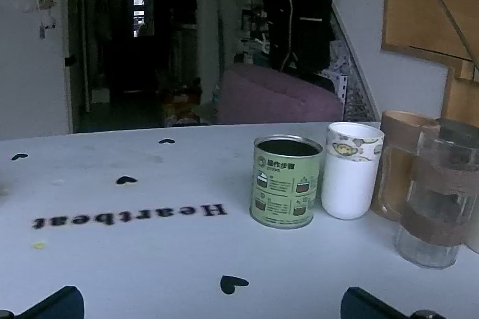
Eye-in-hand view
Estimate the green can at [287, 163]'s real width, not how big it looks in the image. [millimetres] around 66 millimetres
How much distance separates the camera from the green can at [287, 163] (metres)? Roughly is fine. around 0.37 metres
